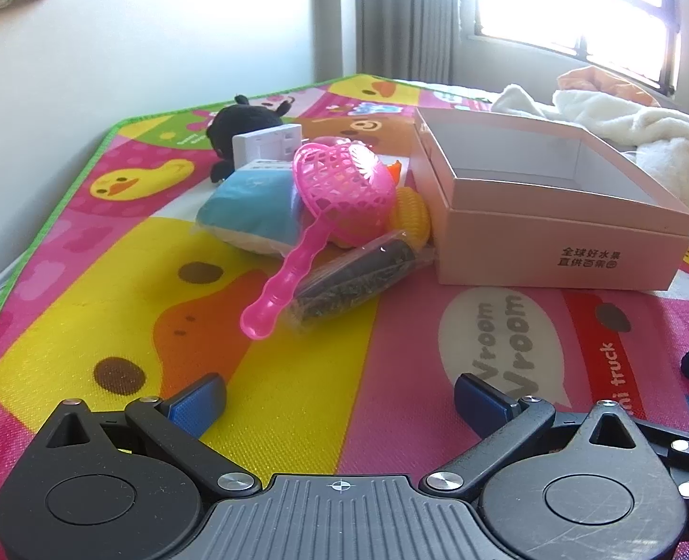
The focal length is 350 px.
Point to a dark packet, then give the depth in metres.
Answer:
(357, 278), 0.180 metres

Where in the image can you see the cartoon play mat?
[101, 283]

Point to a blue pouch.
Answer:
(253, 206)

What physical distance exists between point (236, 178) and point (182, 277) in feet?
0.24

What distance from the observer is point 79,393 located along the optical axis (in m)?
0.13

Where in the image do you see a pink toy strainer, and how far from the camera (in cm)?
(334, 193), 19.6 cm

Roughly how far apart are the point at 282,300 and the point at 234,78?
781 millimetres

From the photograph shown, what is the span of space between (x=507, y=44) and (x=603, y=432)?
7.036 feet

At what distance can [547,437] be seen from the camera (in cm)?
7.9

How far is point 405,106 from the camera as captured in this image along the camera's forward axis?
2.144ft

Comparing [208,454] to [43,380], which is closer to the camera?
[208,454]

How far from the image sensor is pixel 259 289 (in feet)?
0.65

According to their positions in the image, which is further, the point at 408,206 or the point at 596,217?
the point at 408,206

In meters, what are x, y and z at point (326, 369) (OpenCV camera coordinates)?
(-0.008, 0.040, 0.153)

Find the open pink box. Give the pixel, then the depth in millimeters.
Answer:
(562, 245), 177 millimeters

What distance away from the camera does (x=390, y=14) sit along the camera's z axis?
152.1 cm

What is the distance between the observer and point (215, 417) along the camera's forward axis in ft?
0.39

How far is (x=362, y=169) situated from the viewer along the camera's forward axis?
206 millimetres

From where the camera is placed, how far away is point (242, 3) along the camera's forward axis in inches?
25.27

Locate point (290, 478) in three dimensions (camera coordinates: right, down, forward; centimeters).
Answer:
(-1.0, 3.8, 6.0)

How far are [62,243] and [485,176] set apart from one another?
407 millimetres

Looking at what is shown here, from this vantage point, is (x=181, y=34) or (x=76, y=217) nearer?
(x=76, y=217)
